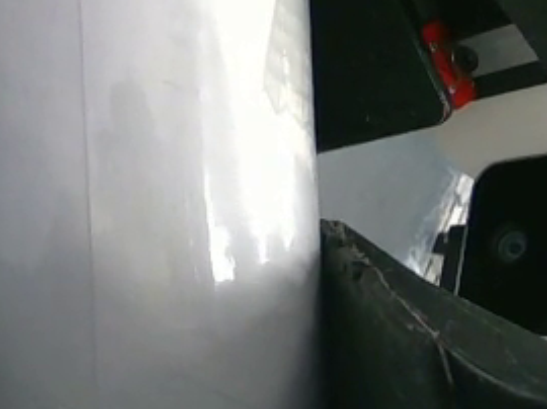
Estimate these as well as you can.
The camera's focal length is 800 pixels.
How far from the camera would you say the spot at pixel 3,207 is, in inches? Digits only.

4.1

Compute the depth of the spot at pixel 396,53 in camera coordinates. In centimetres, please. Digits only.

17.6

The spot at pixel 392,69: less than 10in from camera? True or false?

True

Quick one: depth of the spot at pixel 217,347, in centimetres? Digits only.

10.9

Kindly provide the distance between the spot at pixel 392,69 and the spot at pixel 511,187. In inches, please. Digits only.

1.4

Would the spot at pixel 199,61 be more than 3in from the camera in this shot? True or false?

True

